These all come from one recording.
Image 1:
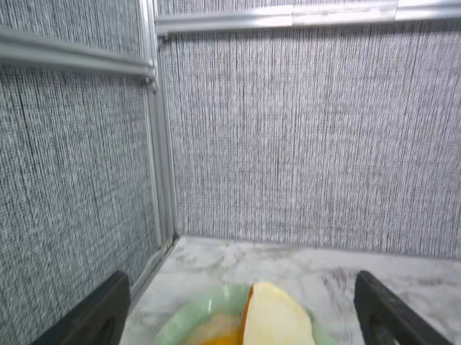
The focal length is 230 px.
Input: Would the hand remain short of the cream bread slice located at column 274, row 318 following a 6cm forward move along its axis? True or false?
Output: true
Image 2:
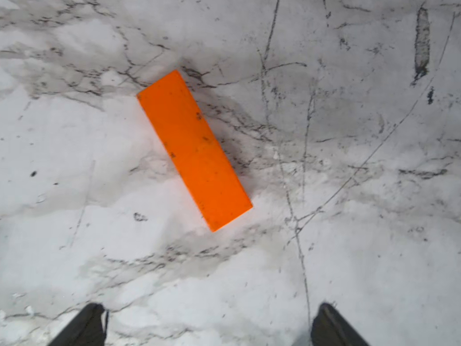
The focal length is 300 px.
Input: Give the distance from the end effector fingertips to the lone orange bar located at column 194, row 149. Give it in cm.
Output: 9.8
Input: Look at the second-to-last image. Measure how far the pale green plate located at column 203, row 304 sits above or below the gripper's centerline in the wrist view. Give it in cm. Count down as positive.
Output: 24.2
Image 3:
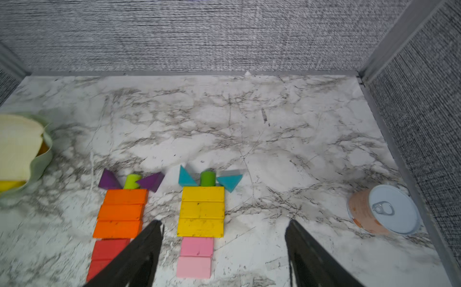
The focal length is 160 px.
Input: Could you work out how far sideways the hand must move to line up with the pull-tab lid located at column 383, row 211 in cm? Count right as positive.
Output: 26.8
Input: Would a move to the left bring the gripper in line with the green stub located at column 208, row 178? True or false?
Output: true
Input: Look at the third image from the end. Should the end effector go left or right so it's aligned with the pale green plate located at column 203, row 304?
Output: left
